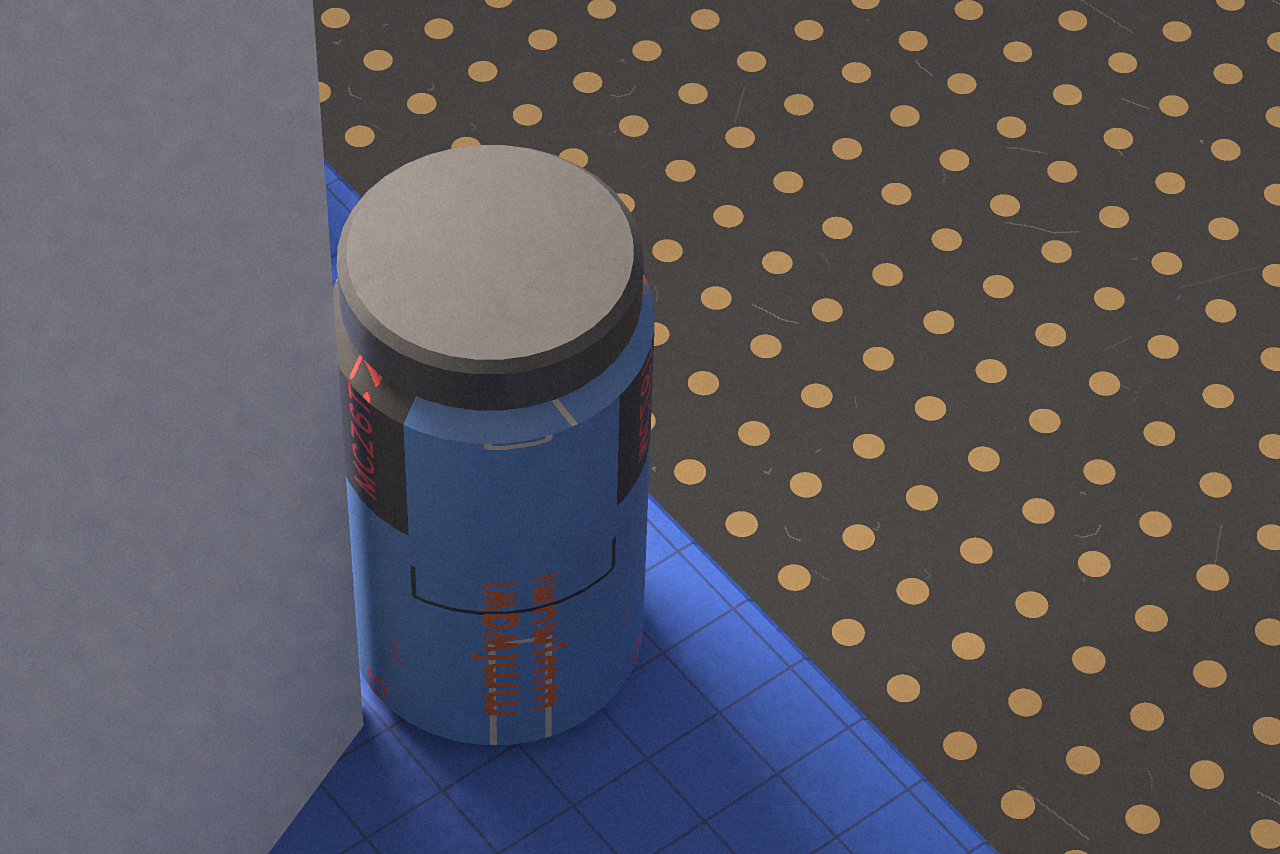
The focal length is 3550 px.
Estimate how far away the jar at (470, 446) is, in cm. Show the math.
Real span ≈ 6.2 cm
Edge pixels: (345, 455), (650, 434)
Span in pixels = √((650 − 345)² + (455 − 434)²) = 306 px
Depth = focal length × real span ÷ span in pixels = 3550 × 6.2 ÷ 306 = 71.9 cm
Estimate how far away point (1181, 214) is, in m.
1.998
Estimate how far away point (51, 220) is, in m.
0.559
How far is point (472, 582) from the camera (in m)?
0.729
